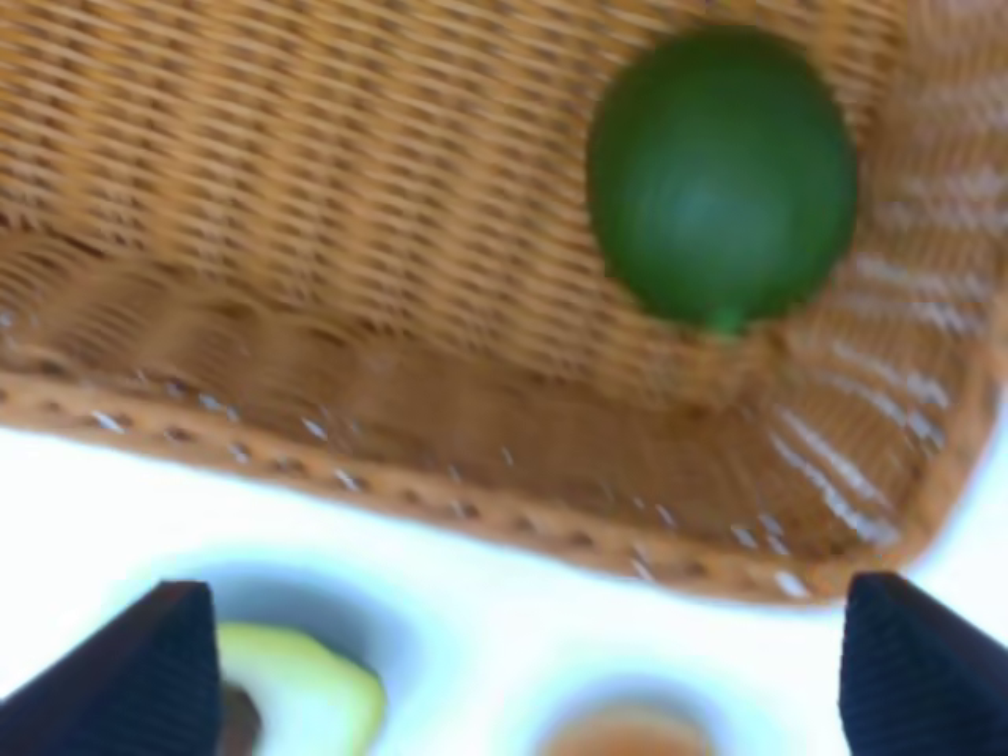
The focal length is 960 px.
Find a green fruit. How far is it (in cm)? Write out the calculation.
Location: (722, 156)
Edge pixels: (670, 42), (770, 315)
Size in the image = sqrt((770 - 670)**2 + (315 - 42)**2) = 291 px
True size ~ 6.7 cm
Depth = focal length * true size / size in the image = 960 * 6.7 / 291 = 22.1 cm
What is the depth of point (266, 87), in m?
0.227
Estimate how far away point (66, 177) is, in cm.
23.2
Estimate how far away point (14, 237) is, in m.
0.232
